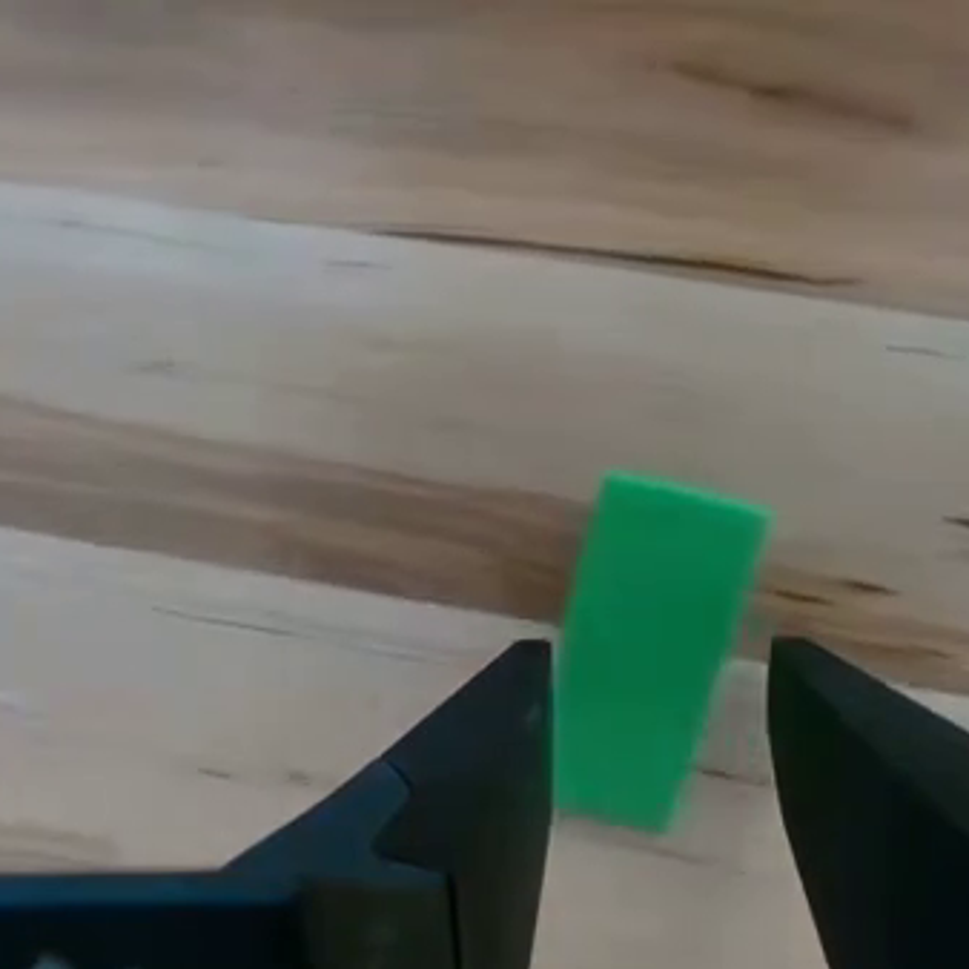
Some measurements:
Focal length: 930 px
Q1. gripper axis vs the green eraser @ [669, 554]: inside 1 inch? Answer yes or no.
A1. yes

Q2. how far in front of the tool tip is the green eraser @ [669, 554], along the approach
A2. 0.2 inches

